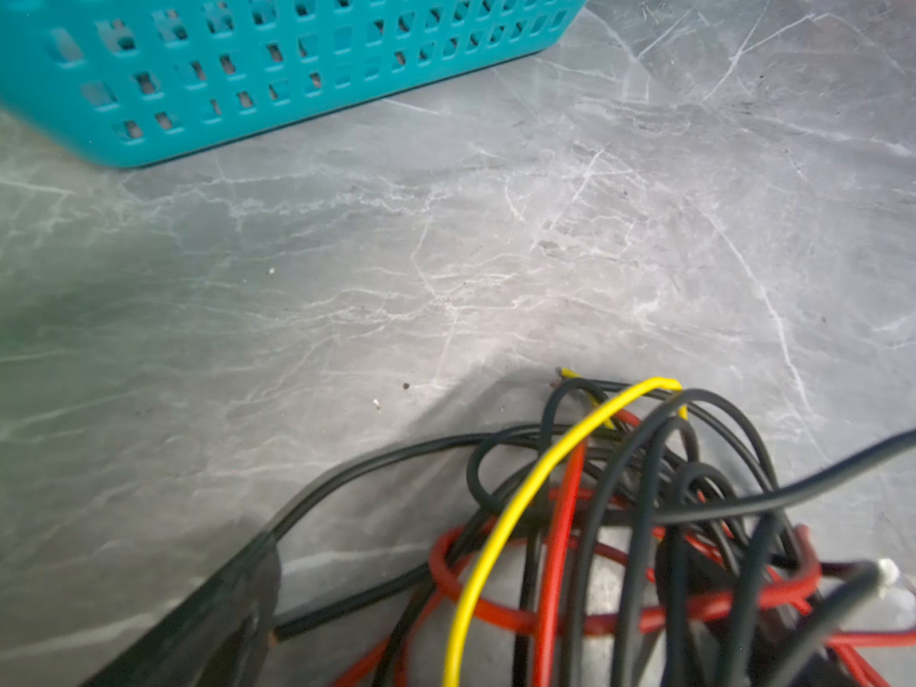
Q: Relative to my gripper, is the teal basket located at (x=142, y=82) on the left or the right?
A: Left
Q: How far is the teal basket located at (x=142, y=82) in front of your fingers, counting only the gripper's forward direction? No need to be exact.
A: 5 cm
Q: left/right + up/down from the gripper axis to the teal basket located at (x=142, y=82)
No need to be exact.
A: 8 cm left / 10 cm up
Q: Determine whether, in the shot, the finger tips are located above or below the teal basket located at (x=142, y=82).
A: Below
